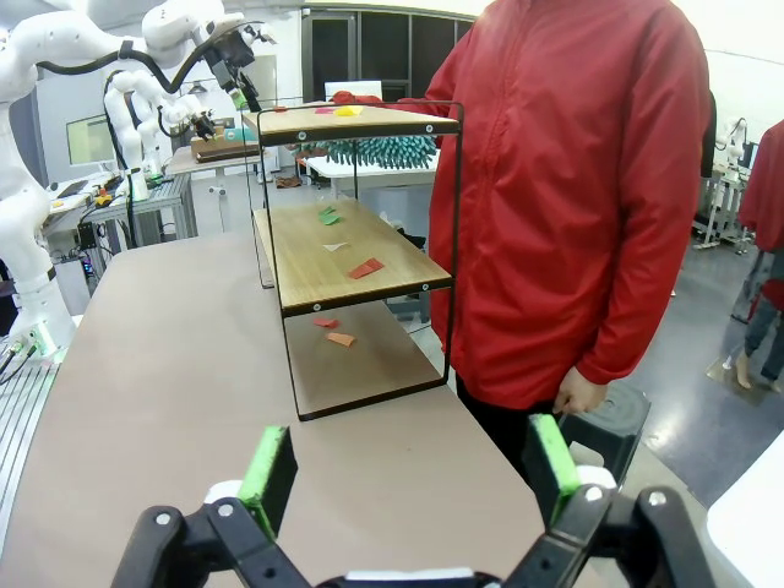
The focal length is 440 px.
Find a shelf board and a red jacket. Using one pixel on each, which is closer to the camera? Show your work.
Shelf board: pixel (338, 379), depth: about 60.9 cm
Red jacket: pixel (583, 97), depth: about 44.6 cm
Comparison: 44.6 < 60.9
Closer to the camera: red jacket
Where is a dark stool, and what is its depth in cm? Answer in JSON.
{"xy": [610, 429], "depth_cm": 103.4}
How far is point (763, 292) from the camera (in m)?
1.399
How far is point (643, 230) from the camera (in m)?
0.457
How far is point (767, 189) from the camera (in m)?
1.347
